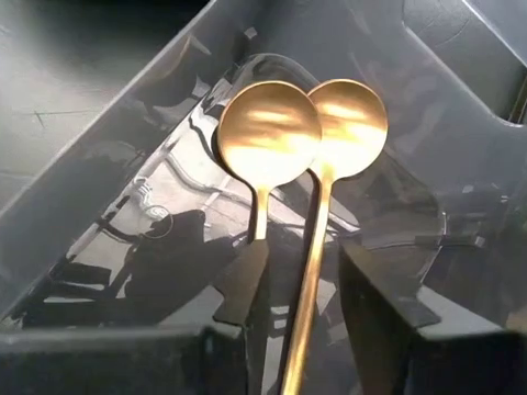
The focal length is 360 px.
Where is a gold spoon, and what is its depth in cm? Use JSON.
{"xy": [269, 132], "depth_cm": 13.8}
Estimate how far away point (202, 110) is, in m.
0.150
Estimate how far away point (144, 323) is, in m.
0.135
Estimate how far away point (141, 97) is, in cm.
14.1
